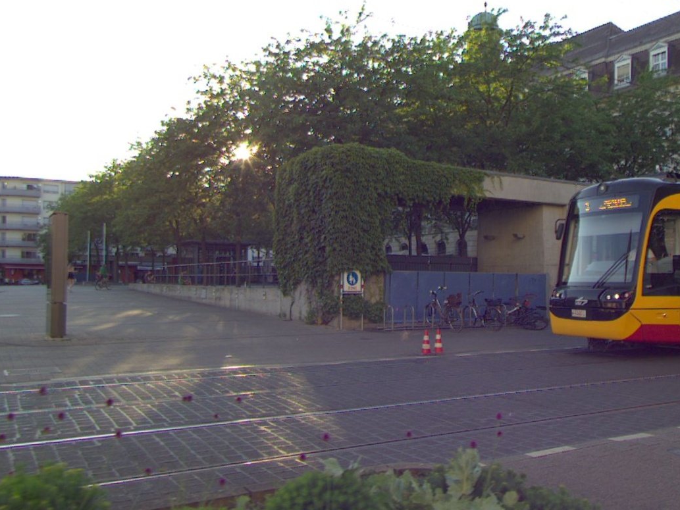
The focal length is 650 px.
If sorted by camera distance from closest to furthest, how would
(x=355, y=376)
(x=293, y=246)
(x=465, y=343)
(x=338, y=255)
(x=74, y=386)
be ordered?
(x=74, y=386) → (x=355, y=376) → (x=465, y=343) → (x=338, y=255) → (x=293, y=246)

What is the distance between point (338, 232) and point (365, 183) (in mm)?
1613

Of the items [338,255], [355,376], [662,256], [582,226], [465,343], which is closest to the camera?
[355,376]

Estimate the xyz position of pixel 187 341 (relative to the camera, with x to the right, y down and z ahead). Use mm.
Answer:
(-3364, 1829, 14389)

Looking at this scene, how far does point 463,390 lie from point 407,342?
610 centimetres

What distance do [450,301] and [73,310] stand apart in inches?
498

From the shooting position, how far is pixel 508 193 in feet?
70.1

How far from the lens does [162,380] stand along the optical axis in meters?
9.01

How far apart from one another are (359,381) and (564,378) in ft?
9.95

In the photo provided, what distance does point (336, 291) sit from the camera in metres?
17.8

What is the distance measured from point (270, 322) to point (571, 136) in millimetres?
15918

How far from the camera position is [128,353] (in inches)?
489

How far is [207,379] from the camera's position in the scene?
9.18 metres

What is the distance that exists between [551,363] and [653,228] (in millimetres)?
3406

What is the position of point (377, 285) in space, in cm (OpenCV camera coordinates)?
(113, 85, 1913)

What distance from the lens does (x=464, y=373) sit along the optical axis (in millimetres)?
9781

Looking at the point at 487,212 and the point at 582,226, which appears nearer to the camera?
the point at 582,226

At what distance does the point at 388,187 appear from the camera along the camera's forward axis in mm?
18991

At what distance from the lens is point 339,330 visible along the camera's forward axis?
17403 mm

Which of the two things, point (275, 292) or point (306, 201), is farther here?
point (275, 292)

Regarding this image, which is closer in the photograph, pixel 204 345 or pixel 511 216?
pixel 204 345

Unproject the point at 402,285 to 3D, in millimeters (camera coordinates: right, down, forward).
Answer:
(1876, 895, 19389)

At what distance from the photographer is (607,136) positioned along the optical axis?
104ft
